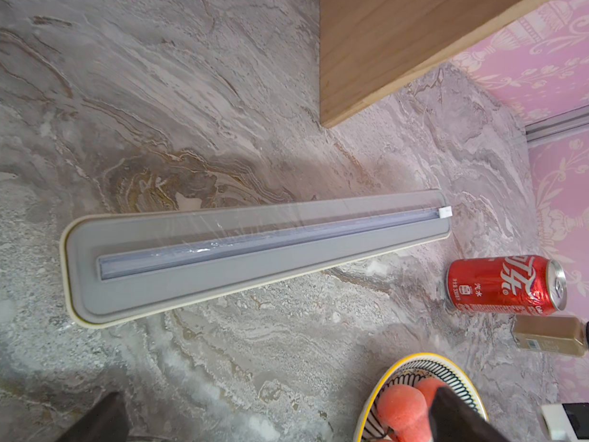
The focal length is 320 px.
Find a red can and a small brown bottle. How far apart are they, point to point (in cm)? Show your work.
Red can: at (520, 283), depth ≈ 36.4 cm
Small brown bottle: at (562, 335), depth ≈ 47.2 cm
Gap in the image plane ≈ 16.9 cm
Depth gap = 47.2 - 36.4 = 10.8 cm
Straight-line distance = √(gap in the image plane² + depth gap²) = √(16.9² + 10.8²) = 20.1 cm
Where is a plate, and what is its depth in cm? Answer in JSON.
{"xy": [425, 365], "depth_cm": 34.4}
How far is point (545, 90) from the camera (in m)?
0.63
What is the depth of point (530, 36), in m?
0.51
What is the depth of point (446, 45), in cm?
23.4
